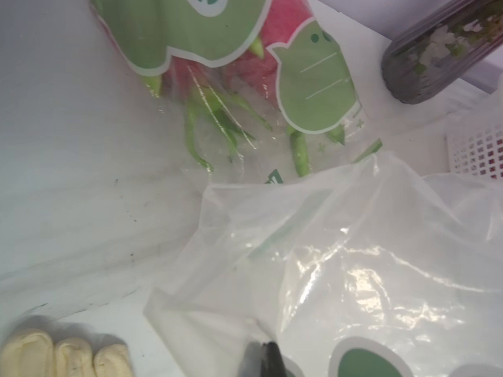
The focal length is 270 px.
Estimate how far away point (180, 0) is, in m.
0.201
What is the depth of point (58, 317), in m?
0.232
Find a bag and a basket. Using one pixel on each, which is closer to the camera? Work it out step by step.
Bag: pixel (226, 45), depth ≈ 22.3 cm
Basket: pixel (480, 144), depth ≈ 39.1 cm
Depths: 22.3 < 39.1
Closer: bag
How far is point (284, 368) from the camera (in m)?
0.079
